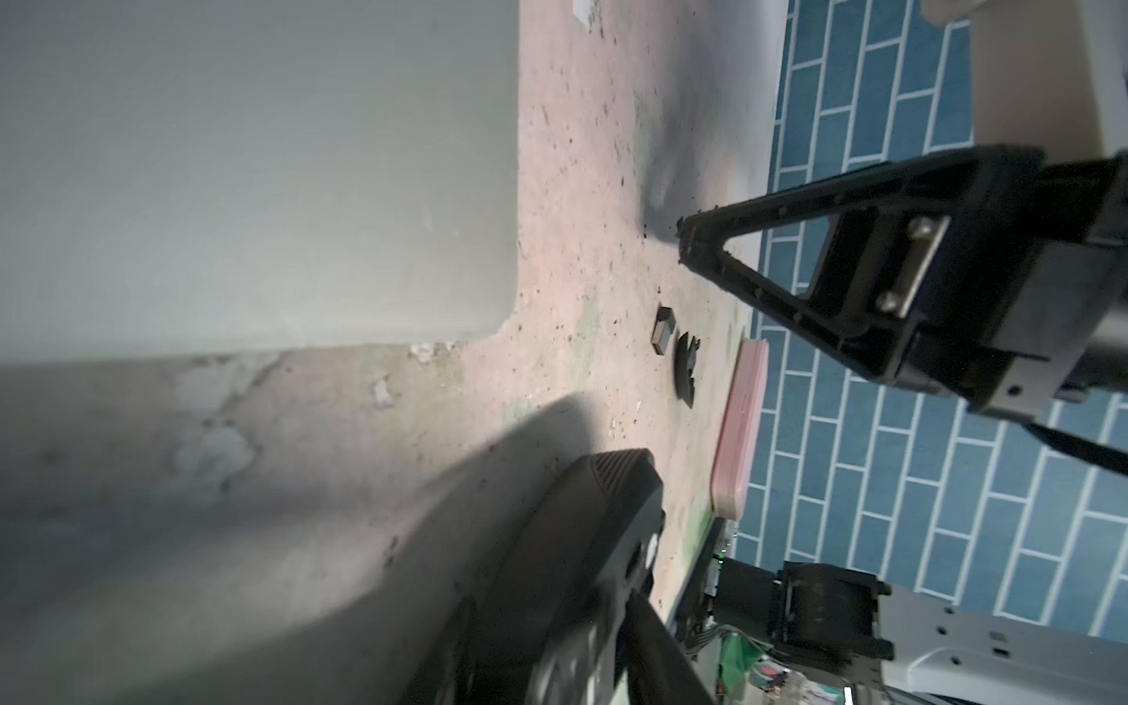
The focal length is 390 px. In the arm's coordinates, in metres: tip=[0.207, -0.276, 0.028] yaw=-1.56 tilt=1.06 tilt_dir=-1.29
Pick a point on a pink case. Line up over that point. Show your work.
Pink case: at (749, 378)
Where the gripper would land: (551, 601)
Error right in the picture ≈ 0.420 m
Error up in the picture ≈ -0.034 m, ignoring height (the point only appears above the landing spot because of the viewpoint)
Picture right, in the arm's axes = (cos(yaw), sin(yaw)) = (cos(-1.56), sin(-1.56)) = (0.011, -1.000)
Picture up, in the arm's axes = (-sin(yaw), cos(yaw)) = (1.000, 0.011)
Move = error right × picture right + error up × picture up = 0.420 × (0.011, -1.000) + (-0.034) × (1.000, 0.011) = (-0.029, -0.420) m
Goal = tip + move = (0.207, -0.276) + (-0.029, -0.420) = (0.178, -0.696) m
Length of the move = √((-0.029)² + (-0.420)²) = 0.421 m
Lined up before moving (within 0.02 m)? 0.421 ≥ 0.02, so no
